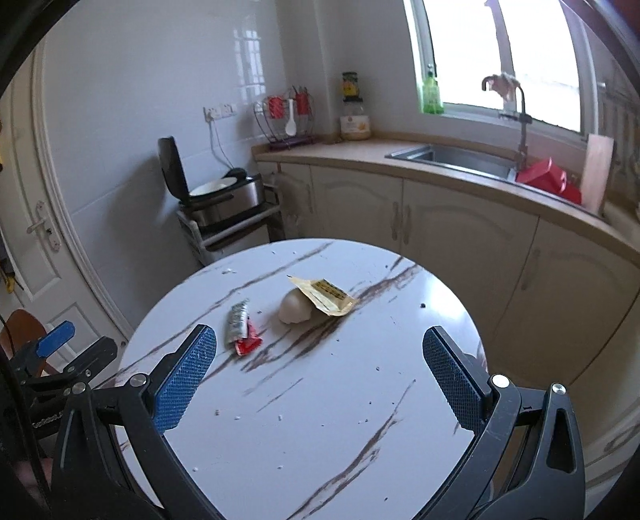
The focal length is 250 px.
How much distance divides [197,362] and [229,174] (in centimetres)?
121.0

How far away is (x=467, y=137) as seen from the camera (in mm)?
950

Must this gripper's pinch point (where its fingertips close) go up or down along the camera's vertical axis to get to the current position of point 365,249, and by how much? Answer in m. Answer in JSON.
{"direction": "up", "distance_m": 0.054}

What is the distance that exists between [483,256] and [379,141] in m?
0.848

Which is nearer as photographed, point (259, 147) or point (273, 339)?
point (273, 339)

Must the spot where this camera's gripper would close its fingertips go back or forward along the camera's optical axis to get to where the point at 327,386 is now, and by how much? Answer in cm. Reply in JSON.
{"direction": "forward", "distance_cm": 14.6}

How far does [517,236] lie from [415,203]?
35.0cm

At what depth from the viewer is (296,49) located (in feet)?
3.732

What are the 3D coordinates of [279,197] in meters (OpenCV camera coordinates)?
(-0.178, -0.299, 1.173)

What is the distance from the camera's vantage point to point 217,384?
0.285m

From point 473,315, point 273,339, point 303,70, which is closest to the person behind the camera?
point 273,339

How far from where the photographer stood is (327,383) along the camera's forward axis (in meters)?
0.278

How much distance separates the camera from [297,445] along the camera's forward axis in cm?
21.3

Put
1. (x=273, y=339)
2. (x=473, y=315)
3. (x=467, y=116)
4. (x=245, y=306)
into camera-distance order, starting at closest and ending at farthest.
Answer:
(x=273, y=339) → (x=245, y=306) → (x=473, y=315) → (x=467, y=116)

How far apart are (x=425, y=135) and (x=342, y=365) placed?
126.3cm

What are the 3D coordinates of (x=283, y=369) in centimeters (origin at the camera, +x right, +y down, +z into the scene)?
(-4.3, 14.8, 30.4)

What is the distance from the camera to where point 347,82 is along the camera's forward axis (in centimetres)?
115.6

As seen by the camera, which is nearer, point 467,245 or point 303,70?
point 467,245

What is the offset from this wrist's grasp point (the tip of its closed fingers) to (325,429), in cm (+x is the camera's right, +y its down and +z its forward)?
(1.0, 15.5, 9.9)

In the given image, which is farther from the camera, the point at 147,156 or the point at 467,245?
the point at 147,156

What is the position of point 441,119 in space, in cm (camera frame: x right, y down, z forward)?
(64.8, -71.3, 100.1)

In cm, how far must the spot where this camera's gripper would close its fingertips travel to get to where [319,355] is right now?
21.1

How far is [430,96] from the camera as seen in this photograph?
99.0 centimetres

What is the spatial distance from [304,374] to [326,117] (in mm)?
1398

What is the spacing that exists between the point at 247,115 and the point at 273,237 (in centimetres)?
74.0

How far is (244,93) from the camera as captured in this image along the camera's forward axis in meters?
1.145

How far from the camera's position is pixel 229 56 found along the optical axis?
98.5 cm
